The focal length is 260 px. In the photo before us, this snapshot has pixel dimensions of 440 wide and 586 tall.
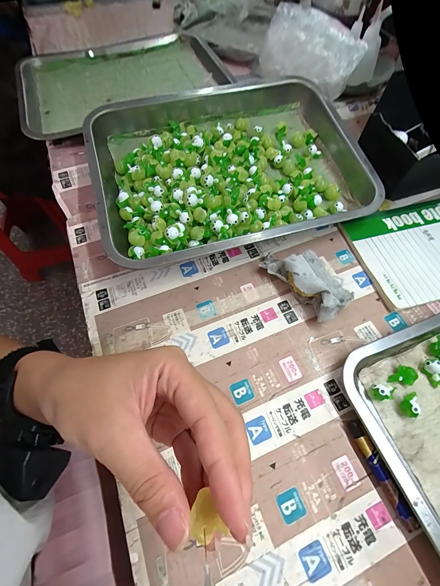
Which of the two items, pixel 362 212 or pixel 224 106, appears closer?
pixel 362 212

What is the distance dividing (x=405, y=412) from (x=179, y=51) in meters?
0.810

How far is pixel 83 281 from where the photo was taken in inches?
12.39

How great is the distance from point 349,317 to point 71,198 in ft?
1.352

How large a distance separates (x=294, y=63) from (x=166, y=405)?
20.90 inches

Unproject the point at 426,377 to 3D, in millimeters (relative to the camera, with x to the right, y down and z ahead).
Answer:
(209, 86, 262)

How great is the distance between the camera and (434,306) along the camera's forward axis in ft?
1.004

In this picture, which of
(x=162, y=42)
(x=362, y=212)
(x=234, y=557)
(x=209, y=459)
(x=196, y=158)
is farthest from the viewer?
(x=162, y=42)

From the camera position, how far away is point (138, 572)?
0.193 m

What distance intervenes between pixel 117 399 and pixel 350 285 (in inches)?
11.16

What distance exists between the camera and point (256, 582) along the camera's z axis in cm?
19.3

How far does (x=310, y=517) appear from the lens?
8.26 inches

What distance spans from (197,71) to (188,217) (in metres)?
0.465

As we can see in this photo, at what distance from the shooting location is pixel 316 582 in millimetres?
193

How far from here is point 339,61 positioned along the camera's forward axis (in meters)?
0.392

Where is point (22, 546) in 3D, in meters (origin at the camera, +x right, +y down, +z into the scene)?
(-0.108, 0.139, 0.142)

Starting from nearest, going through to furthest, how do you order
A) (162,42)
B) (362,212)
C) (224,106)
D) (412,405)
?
(412,405), (362,212), (224,106), (162,42)

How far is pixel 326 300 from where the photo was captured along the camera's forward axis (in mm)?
266

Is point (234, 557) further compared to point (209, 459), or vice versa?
point (234, 557)

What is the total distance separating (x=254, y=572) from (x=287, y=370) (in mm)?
155

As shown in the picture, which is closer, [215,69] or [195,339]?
[195,339]

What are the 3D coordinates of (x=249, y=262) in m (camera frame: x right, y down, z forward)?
(0.037, -0.039, 0.327)

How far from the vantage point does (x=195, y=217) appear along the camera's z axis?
1.038 ft
